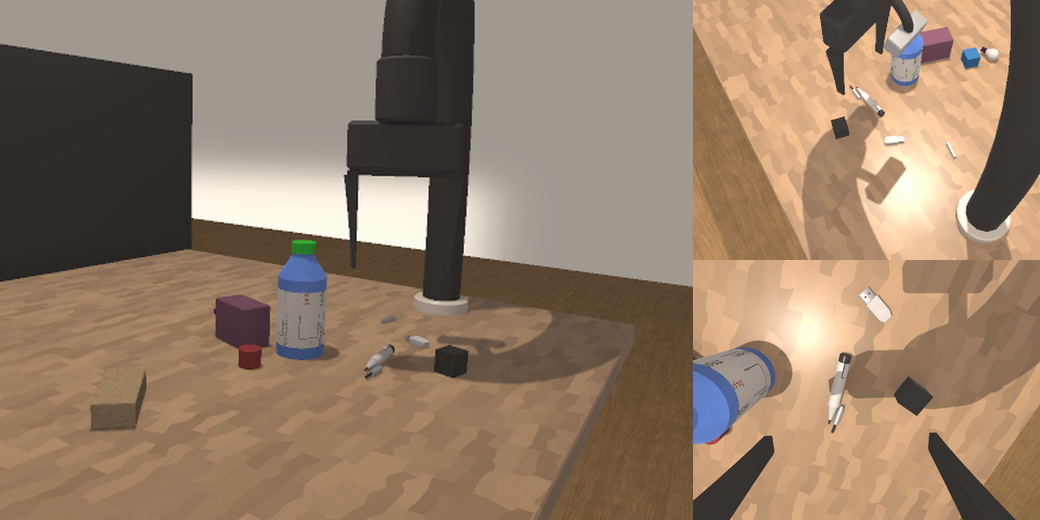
Depth estimate for the surface at (950, 385), please. [cm] -> 27.5 cm.
Let me know how far beyond the bottle at (728, 390) the marker at (838, 384) sits along the viewing direction. [cm] -> 8.5 cm.
From where this photo was taken, how far away is the plug at (838, 417)? [cm] -> 27.5 cm.
Depth of the surface at (744, 295) from the viewer? [cm] -> 23.4 cm.
If you measured from the camera, how much farther would the surface at (738, 518) be than the block at (912, 396)? [cm] -> 8.3 cm.
Estimate depth: the surface at (921, 509). [cm] -> 33.9 cm.
distance the block at (912, 396) and the bottle at (728, 390)
[cm] -> 17.5 cm.
I want to know how far the surface at (988, 401) is from the camera. [cm] -> 28.4 cm.
